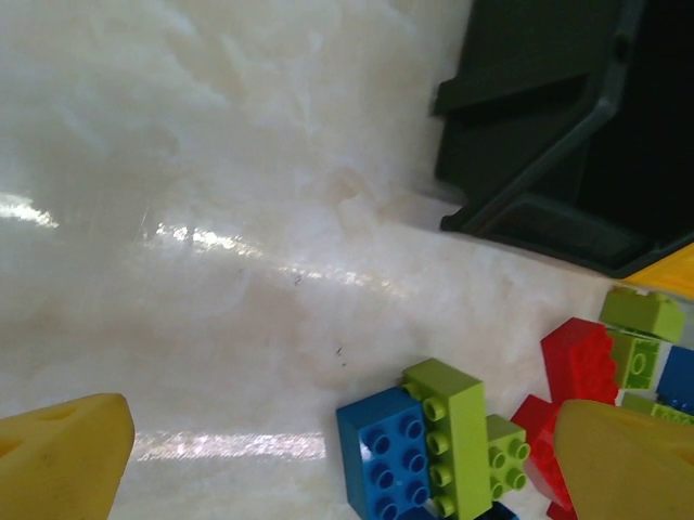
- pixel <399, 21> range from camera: 175mm
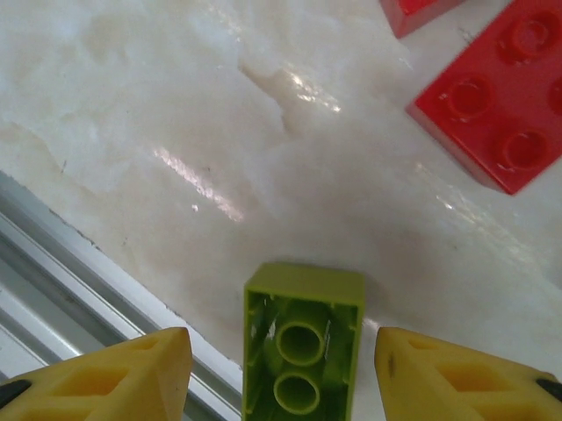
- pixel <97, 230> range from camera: 126mm
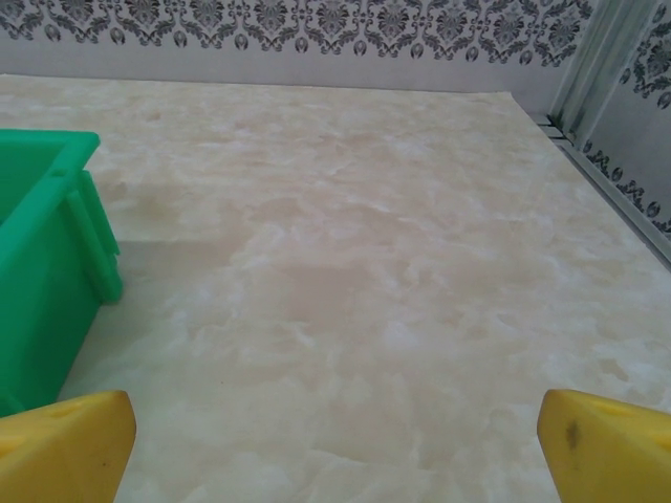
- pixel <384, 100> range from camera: 432mm
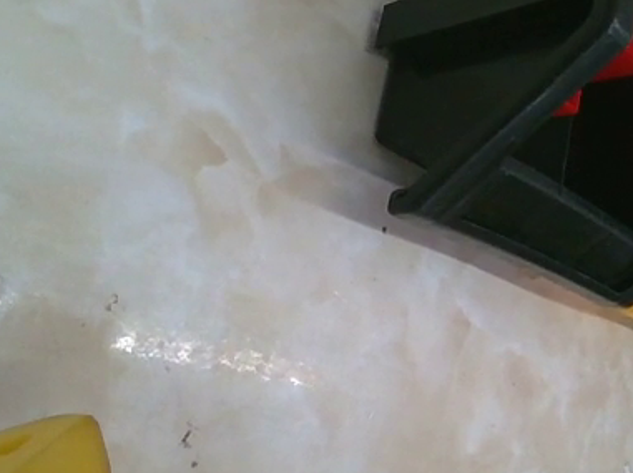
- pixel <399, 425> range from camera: 199mm
